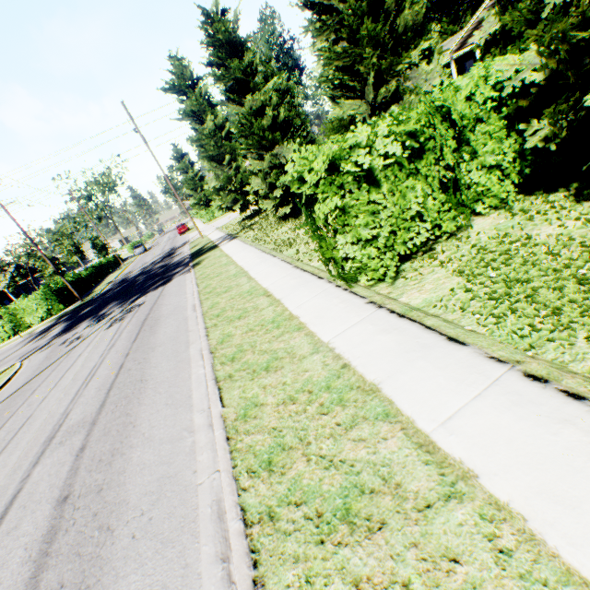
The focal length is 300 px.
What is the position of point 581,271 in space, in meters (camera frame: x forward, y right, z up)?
(3.86, 3.74, 0.31)

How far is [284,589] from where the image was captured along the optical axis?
7.51 feet

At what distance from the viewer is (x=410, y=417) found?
121 inches

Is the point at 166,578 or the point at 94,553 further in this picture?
the point at 94,553

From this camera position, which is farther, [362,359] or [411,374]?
[362,359]

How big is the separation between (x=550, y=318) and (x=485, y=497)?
235 cm

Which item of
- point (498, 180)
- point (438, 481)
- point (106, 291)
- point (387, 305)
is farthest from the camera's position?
point (106, 291)

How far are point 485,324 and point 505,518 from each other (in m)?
2.34

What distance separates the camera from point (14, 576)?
12.0 feet

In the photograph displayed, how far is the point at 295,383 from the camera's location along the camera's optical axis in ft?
14.2

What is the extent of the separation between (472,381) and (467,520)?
136 cm

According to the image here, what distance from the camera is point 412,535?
2234 mm

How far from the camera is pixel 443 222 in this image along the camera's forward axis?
20.3 feet

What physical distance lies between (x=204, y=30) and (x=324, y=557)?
17895 mm

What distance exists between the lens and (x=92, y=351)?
11.0 meters

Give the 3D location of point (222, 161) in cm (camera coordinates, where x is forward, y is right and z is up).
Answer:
(2320, -569, 1048)

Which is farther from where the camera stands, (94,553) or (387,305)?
(387,305)

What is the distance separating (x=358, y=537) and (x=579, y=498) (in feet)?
5.20

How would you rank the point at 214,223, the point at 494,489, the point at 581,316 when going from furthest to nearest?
the point at 214,223, the point at 581,316, the point at 494,489

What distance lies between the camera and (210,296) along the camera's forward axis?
10117 millimetres

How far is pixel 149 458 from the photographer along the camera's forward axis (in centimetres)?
446

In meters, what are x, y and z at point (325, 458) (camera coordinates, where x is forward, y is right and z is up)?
(3.08, 0.32, -1.71)

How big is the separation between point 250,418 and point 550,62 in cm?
673
